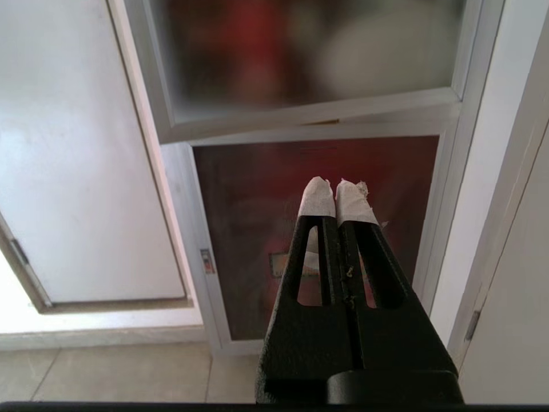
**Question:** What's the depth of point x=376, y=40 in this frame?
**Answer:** 74.0 cm

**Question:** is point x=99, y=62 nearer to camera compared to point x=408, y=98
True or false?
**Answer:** False

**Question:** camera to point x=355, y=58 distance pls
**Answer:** 76.0 cm

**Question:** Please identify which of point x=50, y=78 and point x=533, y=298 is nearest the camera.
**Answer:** Point x=533, y=298

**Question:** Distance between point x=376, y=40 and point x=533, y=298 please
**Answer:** 58.0 cm

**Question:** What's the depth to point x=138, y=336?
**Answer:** 147.0 cm

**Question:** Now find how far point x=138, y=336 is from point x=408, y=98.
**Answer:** 130.1 cm

